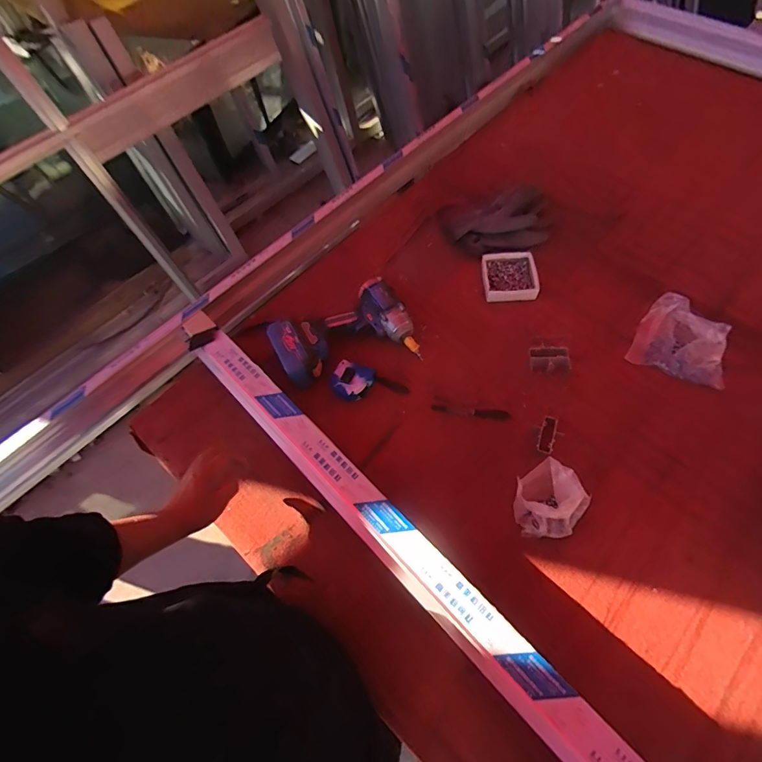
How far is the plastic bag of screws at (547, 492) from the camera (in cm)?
64.7
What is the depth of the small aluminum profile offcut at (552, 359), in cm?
76.9
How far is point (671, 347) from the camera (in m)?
0.735
